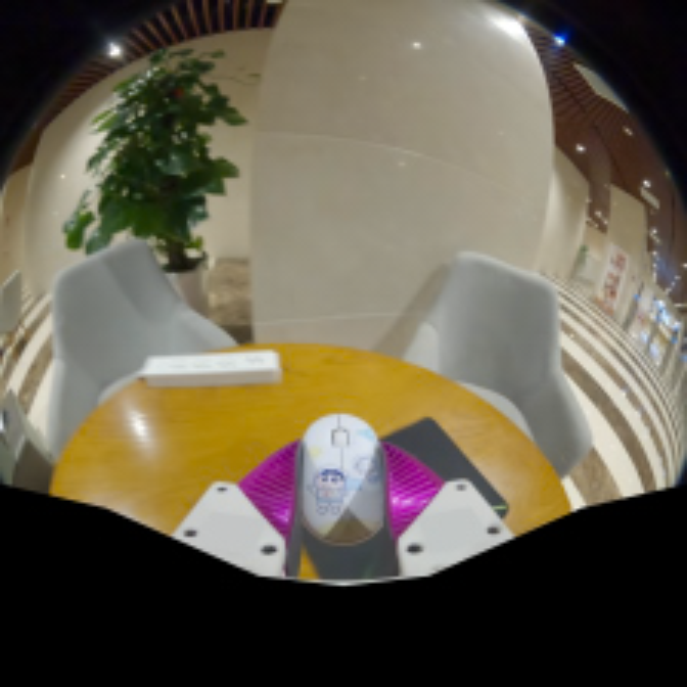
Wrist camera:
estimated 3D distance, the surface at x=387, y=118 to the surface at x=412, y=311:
75.8cm
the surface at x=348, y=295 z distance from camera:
94.3cm
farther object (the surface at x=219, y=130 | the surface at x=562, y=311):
The surface at x=562, y=311
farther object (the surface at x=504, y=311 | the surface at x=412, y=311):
The surface at x=412, y=311
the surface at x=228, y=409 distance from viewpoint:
36.2cm
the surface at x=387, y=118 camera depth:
59.3cm
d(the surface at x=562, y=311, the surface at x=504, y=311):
462.1cm
